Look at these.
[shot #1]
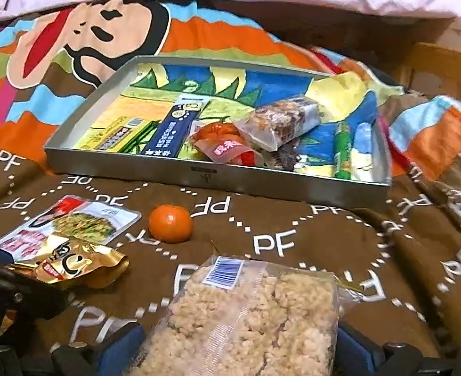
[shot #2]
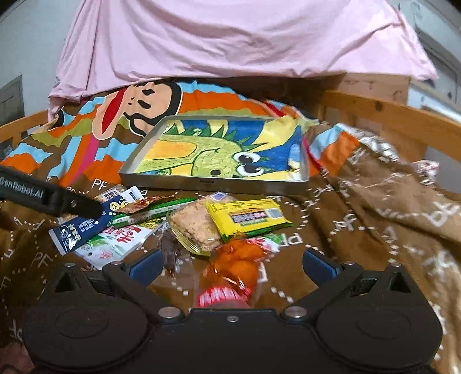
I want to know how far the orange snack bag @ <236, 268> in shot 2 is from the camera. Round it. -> approximately 19 centimeters
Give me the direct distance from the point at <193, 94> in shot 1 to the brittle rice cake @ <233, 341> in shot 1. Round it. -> approximately 42 centimeters
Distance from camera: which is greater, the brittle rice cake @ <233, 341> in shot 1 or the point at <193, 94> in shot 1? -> the point at <193, 94> in shot 1
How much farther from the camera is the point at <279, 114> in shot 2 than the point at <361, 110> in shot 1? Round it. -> 15 centimeters
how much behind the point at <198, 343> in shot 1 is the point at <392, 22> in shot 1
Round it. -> approximately 55 centimeters
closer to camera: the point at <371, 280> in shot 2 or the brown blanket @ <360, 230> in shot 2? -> the point at <371, 280> in shot 2
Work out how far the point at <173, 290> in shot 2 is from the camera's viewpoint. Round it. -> approximately 18 centimeters
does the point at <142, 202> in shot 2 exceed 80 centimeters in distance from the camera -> no
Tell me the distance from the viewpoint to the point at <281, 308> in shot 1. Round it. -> approximately 13 centimeters
